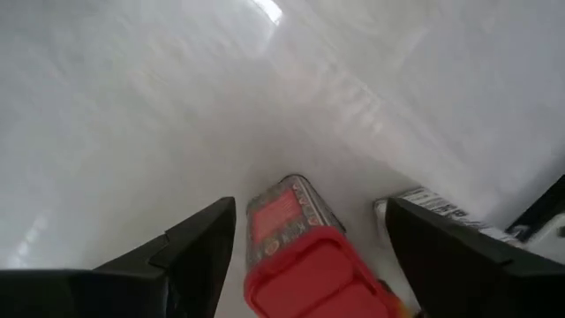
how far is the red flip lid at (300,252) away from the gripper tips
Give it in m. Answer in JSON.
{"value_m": 0.016}

